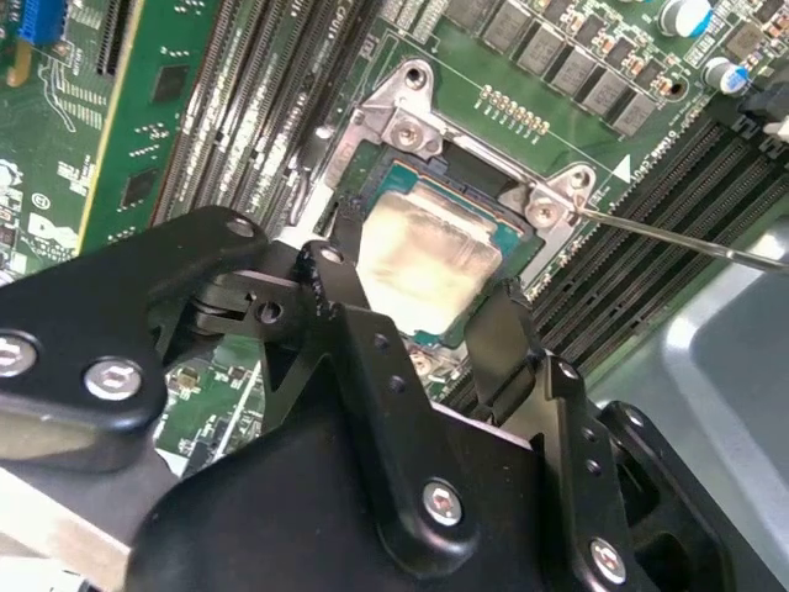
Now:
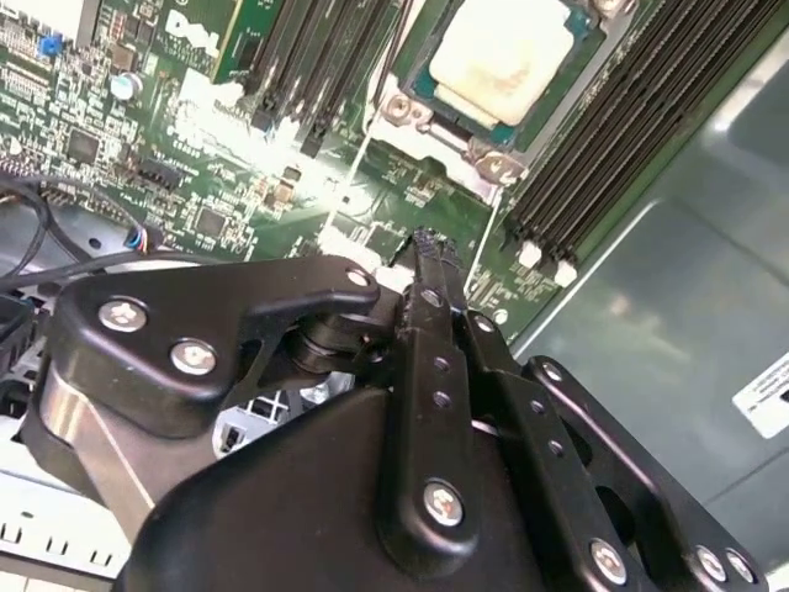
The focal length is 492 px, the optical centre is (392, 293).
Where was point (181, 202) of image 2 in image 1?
hidden
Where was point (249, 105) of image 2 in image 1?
hidden
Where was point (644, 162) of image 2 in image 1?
[594, 362]
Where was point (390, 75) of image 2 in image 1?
hidden
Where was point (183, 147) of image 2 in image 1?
hidden
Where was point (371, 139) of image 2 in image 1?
hidden
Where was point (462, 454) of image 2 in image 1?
on the gripper
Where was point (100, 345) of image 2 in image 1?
moved
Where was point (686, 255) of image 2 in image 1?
hidden
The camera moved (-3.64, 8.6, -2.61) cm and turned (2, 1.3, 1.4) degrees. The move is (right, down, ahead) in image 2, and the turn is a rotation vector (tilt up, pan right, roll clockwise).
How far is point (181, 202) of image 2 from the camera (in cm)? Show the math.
In image 1: hidden, so can't triangulate
Depth ≈ 21.7 cm
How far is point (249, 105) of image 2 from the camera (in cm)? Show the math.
In image 1: hidden, so can't triangulate
Depth ≈ 19.5 cm
